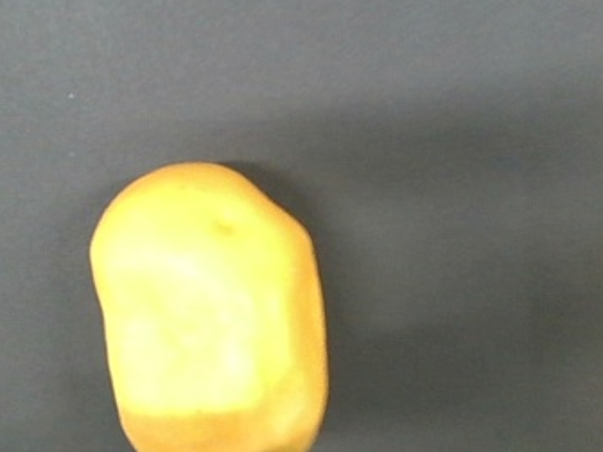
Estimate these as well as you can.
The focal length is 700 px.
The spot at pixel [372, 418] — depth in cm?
Around 23.9cm
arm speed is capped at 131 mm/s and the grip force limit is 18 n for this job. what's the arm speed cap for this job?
131 mm/s
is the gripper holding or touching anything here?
no contact with anything can be seen in this photo.
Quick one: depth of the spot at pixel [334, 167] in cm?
Around 21.6cm
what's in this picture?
a lumpy, rounded yellow-orange object sits on a plain dark grey surface, brightly lit and slightly blurry.
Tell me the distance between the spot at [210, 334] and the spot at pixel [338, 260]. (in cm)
Around 6.4cm
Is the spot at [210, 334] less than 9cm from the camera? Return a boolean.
False
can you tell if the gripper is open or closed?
no, its fingers aren't in view, so i can't tell.
